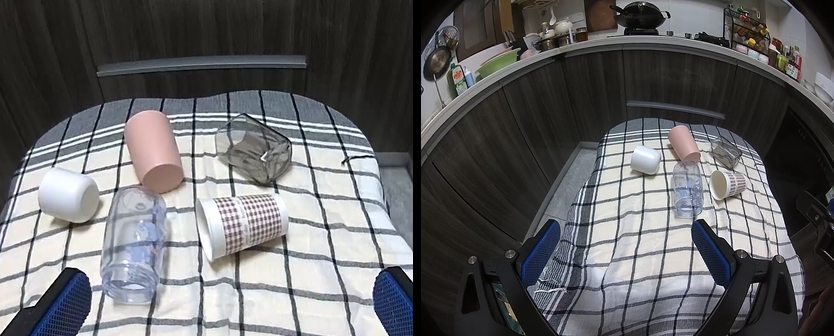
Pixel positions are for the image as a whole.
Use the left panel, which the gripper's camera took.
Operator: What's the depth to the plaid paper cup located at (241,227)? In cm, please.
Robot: 34.8
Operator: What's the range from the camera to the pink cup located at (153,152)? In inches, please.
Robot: 17.4
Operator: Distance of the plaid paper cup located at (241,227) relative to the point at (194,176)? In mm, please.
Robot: 153
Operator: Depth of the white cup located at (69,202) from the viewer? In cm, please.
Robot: 40.0
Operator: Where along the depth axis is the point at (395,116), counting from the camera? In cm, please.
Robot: 92.0
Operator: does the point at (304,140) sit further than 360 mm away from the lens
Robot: yes
